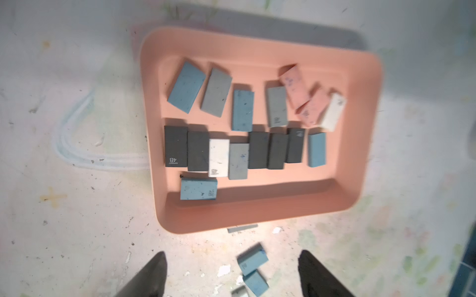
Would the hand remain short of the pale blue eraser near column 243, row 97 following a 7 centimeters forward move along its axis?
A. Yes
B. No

A

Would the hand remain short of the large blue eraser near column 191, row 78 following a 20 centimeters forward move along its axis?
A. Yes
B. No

B

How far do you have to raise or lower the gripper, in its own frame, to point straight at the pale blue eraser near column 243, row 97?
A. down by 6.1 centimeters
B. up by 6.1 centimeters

B

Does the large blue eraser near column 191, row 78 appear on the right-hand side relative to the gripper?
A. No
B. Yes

A

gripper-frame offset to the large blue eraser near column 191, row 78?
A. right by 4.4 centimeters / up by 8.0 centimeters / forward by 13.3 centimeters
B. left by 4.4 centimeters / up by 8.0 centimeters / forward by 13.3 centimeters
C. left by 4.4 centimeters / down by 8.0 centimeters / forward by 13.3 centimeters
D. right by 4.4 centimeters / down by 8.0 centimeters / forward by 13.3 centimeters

B

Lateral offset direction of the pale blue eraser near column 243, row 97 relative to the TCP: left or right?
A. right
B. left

A

